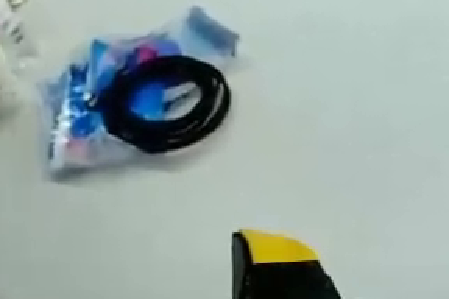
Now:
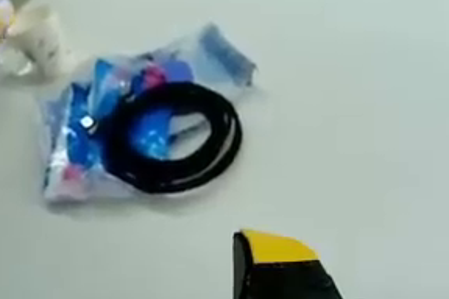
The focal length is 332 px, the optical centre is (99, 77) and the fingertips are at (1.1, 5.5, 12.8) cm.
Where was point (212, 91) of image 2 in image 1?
[200, 61]
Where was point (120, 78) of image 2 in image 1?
[116, 56]
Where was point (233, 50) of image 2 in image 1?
[217, 25]
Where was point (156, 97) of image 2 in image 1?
[149, 71]
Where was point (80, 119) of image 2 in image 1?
[79, 96]
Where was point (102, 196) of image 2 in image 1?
[104, 160]
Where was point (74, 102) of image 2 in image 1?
[72, 82]
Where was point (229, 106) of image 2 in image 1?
[216, 72]
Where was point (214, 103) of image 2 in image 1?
[203, 71]
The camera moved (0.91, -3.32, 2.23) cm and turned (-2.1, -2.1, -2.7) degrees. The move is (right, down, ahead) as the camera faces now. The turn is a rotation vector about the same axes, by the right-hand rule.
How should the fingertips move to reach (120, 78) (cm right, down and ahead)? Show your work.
Match in image 1: (116, 56)
Lens distortion: small
With the camera's turn undone = (116, 56) rotated by (2.1, 2.1, 2.7) degrees = (130, 45)
Disparity in y = 45 − 78 = -33 px
Pixels from centre = 45 − 77 = -32 px
Depth = (focal length × move down − pixels from centre × move ahead) ÷ disparity = (332 × (-3.32) − (-32) × 2.23) ÷ (-33) = (-1102.24 − (-71.36)) ÷ (-33) = -1030.88 ÷ (-33) = 31.2 cm
Right of the camera = (x − centre x) × depth ÷ focal length = (120 − 99) × 31.2 ÷ 332 = 2.0 cm
Down from the camera = (y − centre y) × depth ÷ focal length = (78 − 77) × 31.2 ÷ 332 = 0.1 cm
Offset = (right, down, depth) − fingertips = (2.0, 0.1, 31.2) − (1.1, 5.5, 12.8) = (0.9, -5.4, 18.4) cm
Between the fingers? no
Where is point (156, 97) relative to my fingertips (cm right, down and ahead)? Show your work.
Match in image 1: (149, 71)
Lens distortion: small
With the camera's turn undone = (149, 71) rotated by (2.1, 2.1, 2.7) degrees = (162, 61)
Disparity in y = 61 − 97 = -36 px
Pixels from centre = 61 − 77 = -16 px
Depth = (focal length × move down − pixels from centre × move ahead) ÷ disparity = (332 × (-3.32) − (-16) × 2.23) ÷ (-36) = (-1102.24 − (-35.68)) ÷ (-36) = -1066.56 ÷ (-36) = 29.6 cm
Right of the camera = (x − centre x) × depth ÷ focal length = (156 − 99) × 29.6 ÷ 332 = 5.1 cm
Down from the camera = (y − centre y) × depth ÷ focal length = (97 − 77) × 29.6 ÷ 332 = 1.8 cm
Offset = (right, down, depth) − fingertips = (5.1, 1.8, 29.6) − (1.1, 5.5, 12.8) = (4.0, -3.7, 16.8) cm
Between the fingers? no
